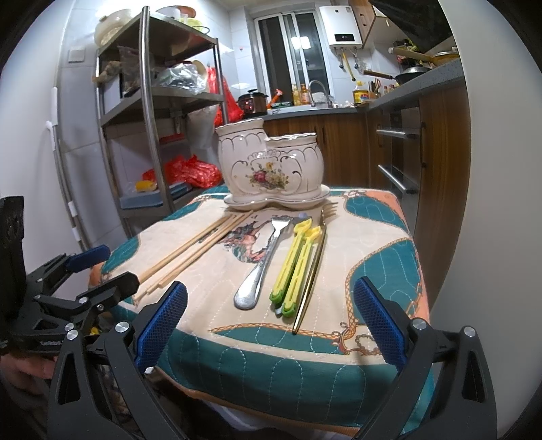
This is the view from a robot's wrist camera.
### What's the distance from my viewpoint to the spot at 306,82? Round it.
1.9 metres

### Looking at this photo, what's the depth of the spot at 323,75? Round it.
1.8 metres

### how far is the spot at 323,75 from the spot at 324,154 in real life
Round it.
1.1 metres

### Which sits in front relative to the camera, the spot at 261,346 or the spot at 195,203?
the spot at 261,346

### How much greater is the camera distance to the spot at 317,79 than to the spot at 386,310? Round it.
1.8 metres

